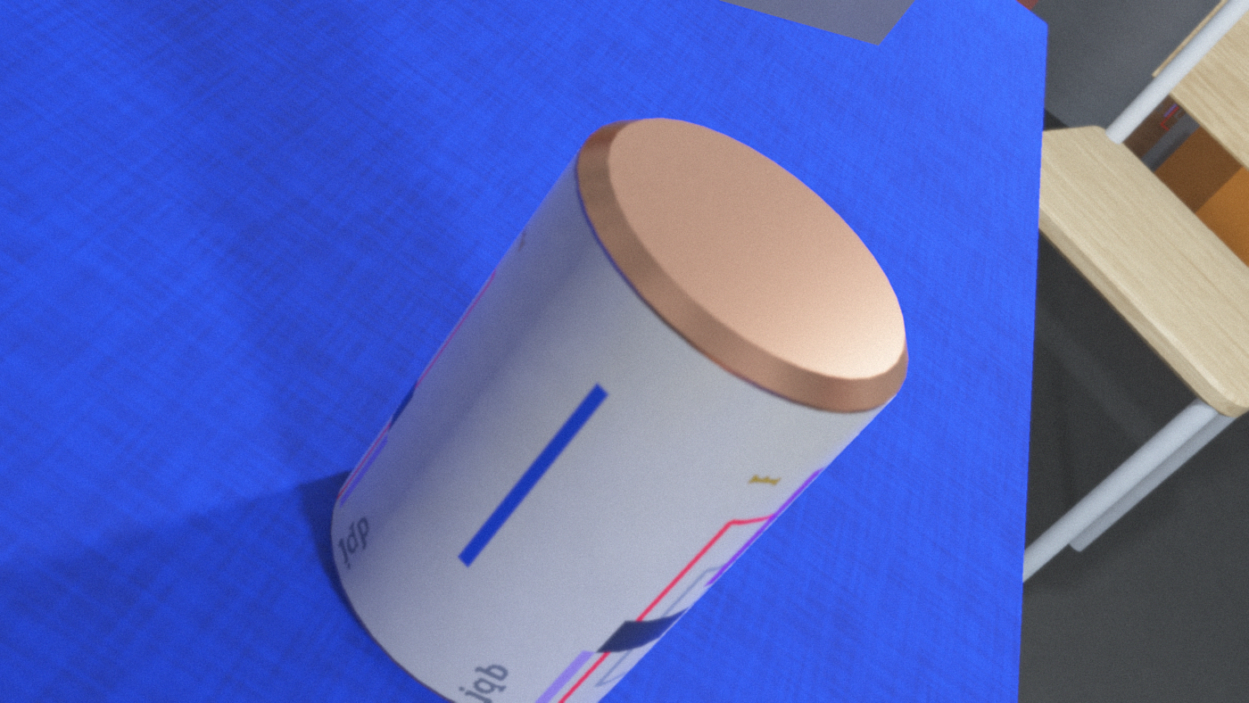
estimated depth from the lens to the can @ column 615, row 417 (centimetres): 26.6
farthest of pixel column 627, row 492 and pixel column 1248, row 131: pixel column 1248, row 131
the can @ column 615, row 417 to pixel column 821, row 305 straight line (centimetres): 4.4
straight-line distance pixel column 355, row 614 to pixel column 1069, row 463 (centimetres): 226.9
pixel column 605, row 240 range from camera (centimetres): 26.0
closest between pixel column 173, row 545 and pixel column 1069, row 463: pixel column 173, row 545
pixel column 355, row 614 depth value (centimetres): 31.2
